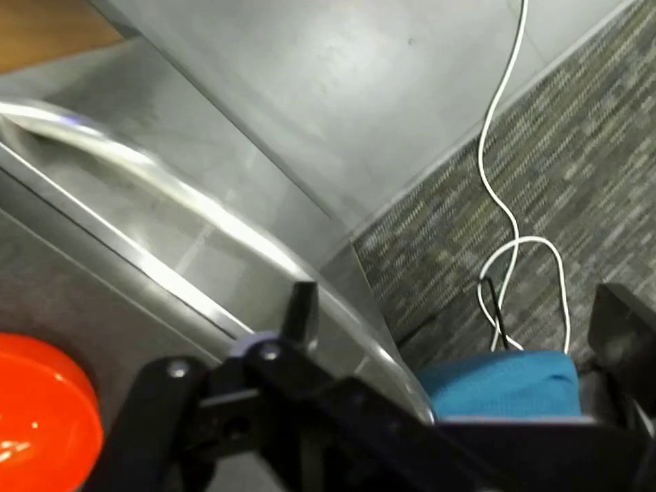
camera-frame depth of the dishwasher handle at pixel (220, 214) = 16.0 in
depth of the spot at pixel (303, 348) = 4.9 in
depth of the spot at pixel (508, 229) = 55.5 in
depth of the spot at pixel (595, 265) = 60.4 in
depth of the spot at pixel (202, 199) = 15.8 in
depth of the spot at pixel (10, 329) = 13.6 in
